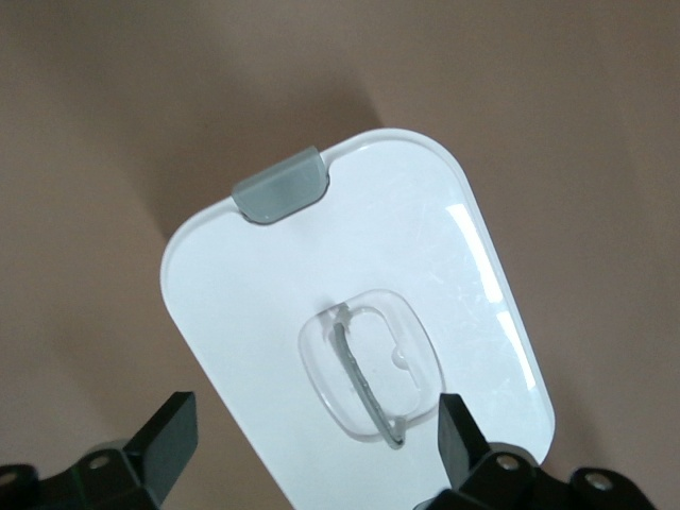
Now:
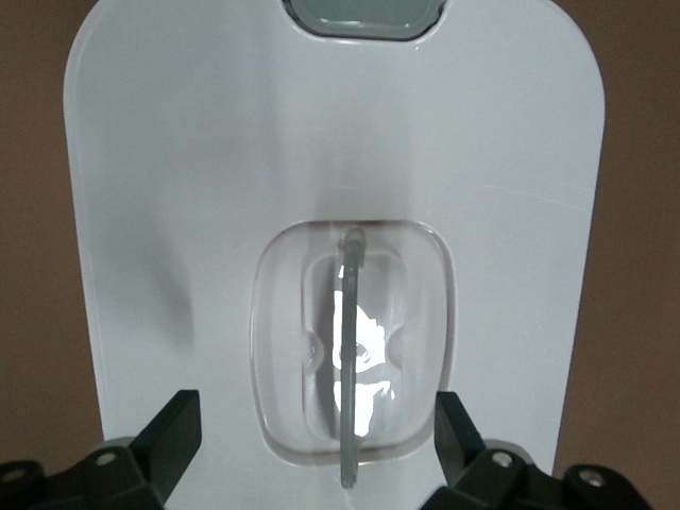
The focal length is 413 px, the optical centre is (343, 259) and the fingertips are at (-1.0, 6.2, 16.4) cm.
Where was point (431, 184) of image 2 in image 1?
[372, 265]
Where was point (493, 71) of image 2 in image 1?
[376, 189]
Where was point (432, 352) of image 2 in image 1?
[423, 351]
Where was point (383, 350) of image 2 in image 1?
[392, 363]
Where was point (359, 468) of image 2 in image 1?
[407, 433]
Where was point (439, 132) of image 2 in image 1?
[361, 237]
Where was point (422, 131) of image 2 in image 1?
[351, 241]
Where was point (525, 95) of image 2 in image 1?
[402, 192]
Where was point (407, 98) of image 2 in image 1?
[334, 228]
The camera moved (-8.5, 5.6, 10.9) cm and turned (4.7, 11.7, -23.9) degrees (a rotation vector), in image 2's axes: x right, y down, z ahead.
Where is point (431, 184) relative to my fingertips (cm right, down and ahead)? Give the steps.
Match in image 1: (372, 265)
Lens distortion: small
Without the rotation = (372, 265) rotated by (-4.7, -11.7, 23.9) degrees = (278, 292)
Disparity in x = 278 − 431 = -153 px
Pixels from centre = 278 − 343 = -65 px
Depth = (focal length × move right − pixels from centre × move ahead) ÷ disparity = (413 × (-8.5) − (-65) × 10.9) ÷ (-153) = (-3510.5 − (-708.5)) ÷ (-153) = -2802 ÷ (-153) = 18.3 cm
Right of the camera = (x − centre x) × depth ÷ focal length = (431 − 343) × 18.3 ÷ 413 = 3.9 cm
Down from the camera = (y − centre y) × depth ÷ focal length = (184 − 259) × 18.3 ÷ 413 = -3.3 cm
From the fingertips = (right, down, depth) − fingertips = (3.9, -3.3, 18.3) − (-1.0, 6.2, 16.4) = (4.9, -9.5, 1.9) cm
Would closing now pinch that exact spot? no
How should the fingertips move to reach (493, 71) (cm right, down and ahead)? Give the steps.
Match in image 1: (376, 189)
Lens distortion: small
Without the rotation = (376, 189) rotated by (-4.7, -11.7, 23.9) degrees = (312, 224)
Disparity in x = 312 − 493 = -181 px
Pixels from centre = 312 − 343 = -31 px
Depth = (focal length × move right − pixels from centre × move ahead) ÷ disparity = (413 × (-8.5) − (-31) × 10.9) ÷ (-181) = (-3510.5 − (-337.9)) ÷ (-181) = -3172.6 ÷ (-181) = 17.5 cm
Right of the camera = (x − centre x) × depth ÷ focal length = (493 − 343) × 17.5 ÷ 413 = 6.4 cm
Down from the camera = (y − centre y) × depth ÷ focal length = (71 − 259) × 17.5 ÷ 413 = -8.0 cm
From the fingertips = (right, down, depth) − fingertips = (6.4, -8.0, 17.5) − (-1.0, 6.2, 16.4) = (7.4, -14.2, 1.1) cm
Would closing now pinch that exact spot? no
